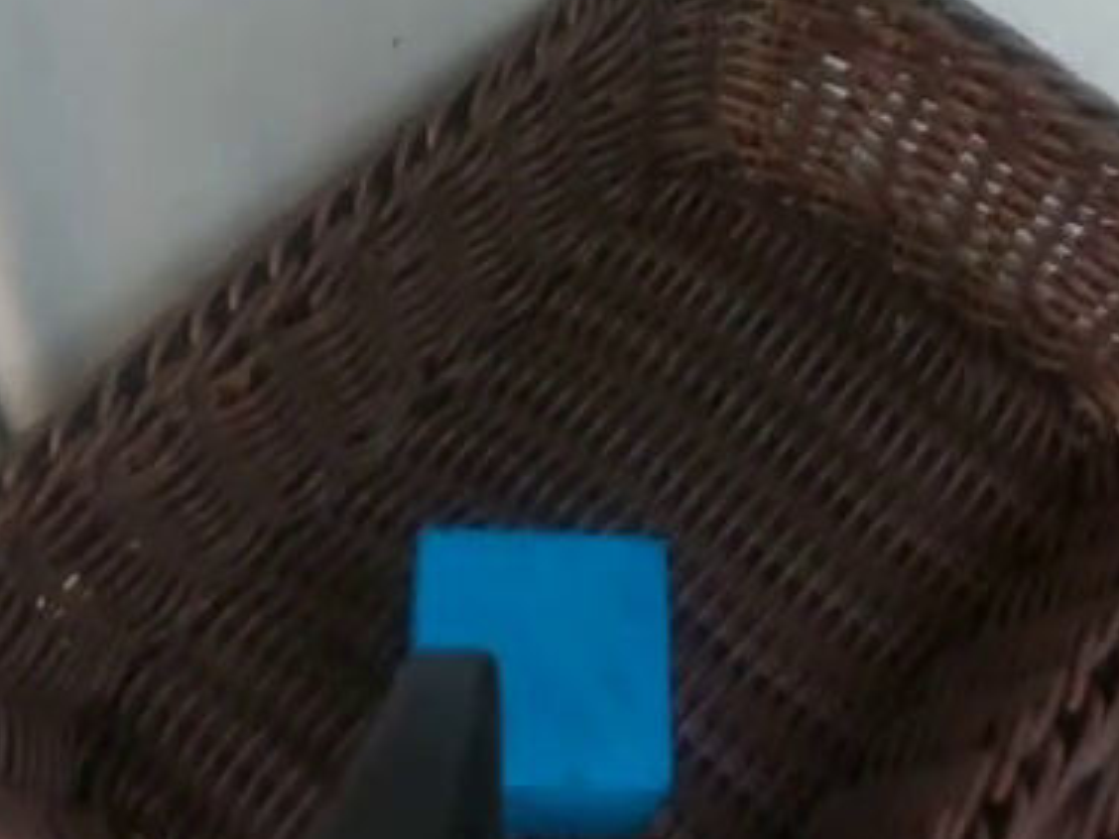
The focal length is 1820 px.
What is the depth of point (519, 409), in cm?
43.2
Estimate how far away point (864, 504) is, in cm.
42.3
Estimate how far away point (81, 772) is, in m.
0.381
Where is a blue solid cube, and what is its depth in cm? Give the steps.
Position in the image: (563, 608)
Edge pixels: (541, 534), (541, 837)
Size in the image = 837 - 534 = 303 px
Physical size ≈ 6.1 cm
Distance from the camera = focal length × physical size / size in the image = 1820 × 6.1 / 303 = 36.6 cm
